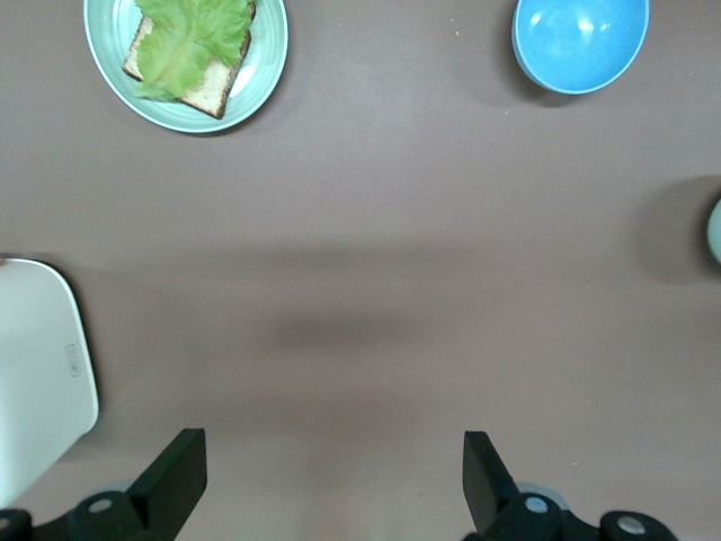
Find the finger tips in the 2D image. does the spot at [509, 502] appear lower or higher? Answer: In the 2D image, the spot at [509, 502] appears lower than the finger tips.
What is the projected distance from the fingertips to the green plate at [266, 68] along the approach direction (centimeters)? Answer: Approx. 31.8 cm.
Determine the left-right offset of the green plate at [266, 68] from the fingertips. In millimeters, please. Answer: Maybe 93 mm left.
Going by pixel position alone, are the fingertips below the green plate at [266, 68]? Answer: Yes.
